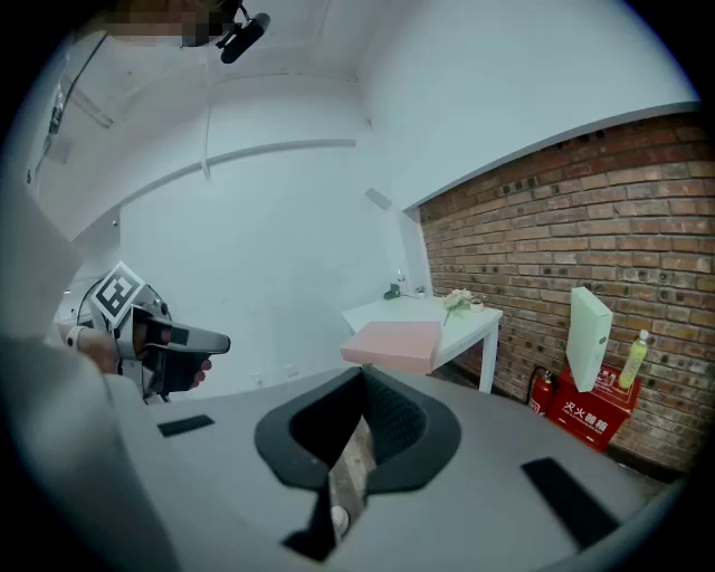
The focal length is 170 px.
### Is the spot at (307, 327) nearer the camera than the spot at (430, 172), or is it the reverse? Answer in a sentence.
The spot at (430, 172) is closer.

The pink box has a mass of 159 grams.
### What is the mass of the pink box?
159 grams

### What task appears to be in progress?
Someone appears to be using hand-held grippers to handle objects such as boxes.

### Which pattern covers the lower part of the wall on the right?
Brick

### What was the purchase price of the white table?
The photo cannot show this.

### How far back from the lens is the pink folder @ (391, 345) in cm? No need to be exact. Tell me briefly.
Estimated at 54 cm.

